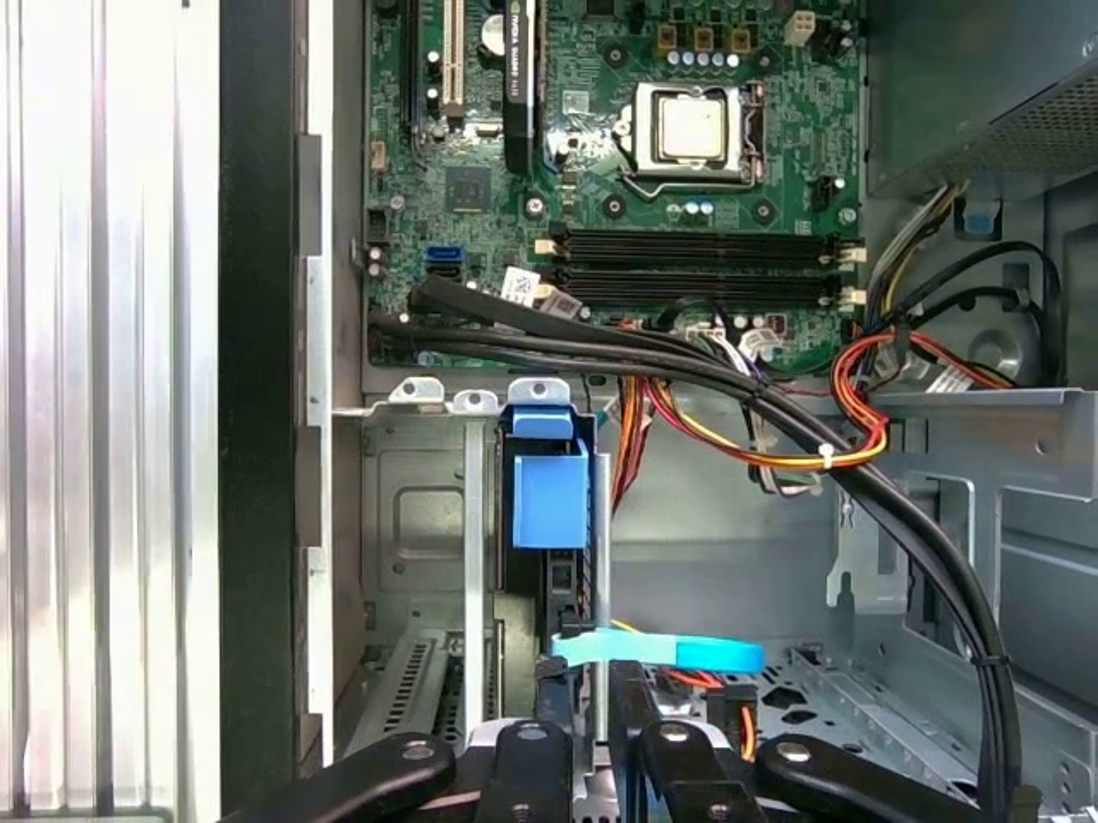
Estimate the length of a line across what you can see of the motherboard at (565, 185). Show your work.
Real span ≈ 24.6 cm
Edges: (368, 185), (858, 185)
Span in the image = 858 - 368 = 490 px
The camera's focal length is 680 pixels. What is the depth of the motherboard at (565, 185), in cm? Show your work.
Distance from the camera = focal length · real span / span in the image = 680 · 24.6 / 490 = 34.1 cm
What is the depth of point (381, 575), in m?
0.341
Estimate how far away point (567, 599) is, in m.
0.197
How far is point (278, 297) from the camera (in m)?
0.170
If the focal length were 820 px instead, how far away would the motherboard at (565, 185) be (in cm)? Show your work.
Distance from the camera = focal length · real span / span in the image = 820 · 24.6 / 490 = 41.2 cm
